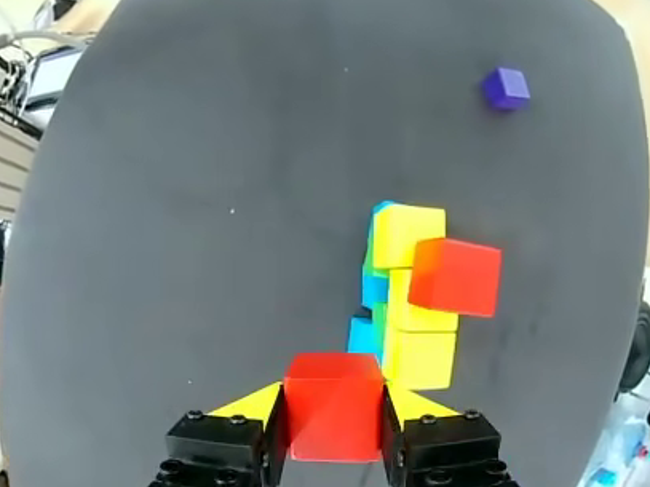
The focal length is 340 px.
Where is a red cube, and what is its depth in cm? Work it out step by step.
Position in the image: (454, 277)
Edge pixels: (450, 312), (462, 241)
Size in the image = √((462 - 450)² + (312 - 241)²) = 72 px
True size ≈ 2.9 cm
Depth = focal length × true size / size in the image = 340 × 2.9 / 72 = 13.7 cm
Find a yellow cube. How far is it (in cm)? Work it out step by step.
Position in the image: (401, 227)
Edge pixels: (408, 206), (408, 267)
Size in the image = 267 - 206 = 61 px
True size ≈ 2.9 cm
Depth = focal length × true size / size in the image = 340 × 2.9 / 61 = 16.2 cm
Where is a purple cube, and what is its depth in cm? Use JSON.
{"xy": [507, 93], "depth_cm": 24.2}
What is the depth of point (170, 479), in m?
0.06
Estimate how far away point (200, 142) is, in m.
0.23
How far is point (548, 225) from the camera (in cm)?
26.6
